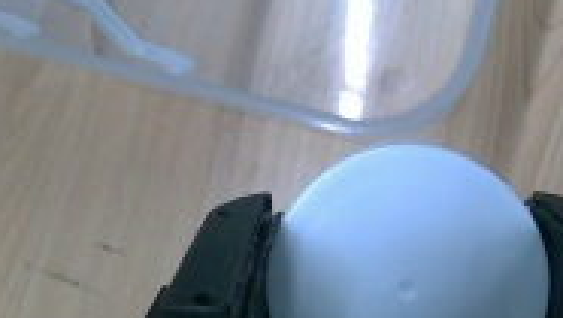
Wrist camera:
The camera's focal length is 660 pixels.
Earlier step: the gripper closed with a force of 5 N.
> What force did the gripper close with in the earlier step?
The gripper closed with a force of 5 N.
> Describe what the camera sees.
A smooth, pale bluish-white round object sits between two black gripper fingers at the bottom of the view. Behind it is part of a clear plastic container with a rounded corner, on a light wood-grain surface. There are a few small dark marks on the surface at the lower left.
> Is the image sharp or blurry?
Somewhat blurry and low resolution.
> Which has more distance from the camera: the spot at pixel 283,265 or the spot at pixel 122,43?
The spot at pixel 122,43.
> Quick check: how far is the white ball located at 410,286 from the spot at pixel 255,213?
~2.6 cm.
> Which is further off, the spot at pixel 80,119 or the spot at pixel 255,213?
The spot at pixel 80,119.
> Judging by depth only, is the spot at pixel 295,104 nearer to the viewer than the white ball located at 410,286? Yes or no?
No.
